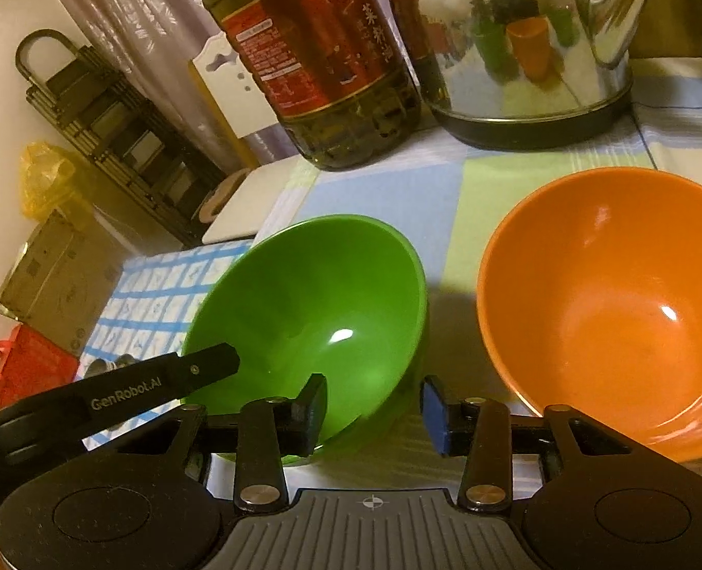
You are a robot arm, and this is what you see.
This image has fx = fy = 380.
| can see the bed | N |
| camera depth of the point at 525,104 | 0.276m |
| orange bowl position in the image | 626,306 |
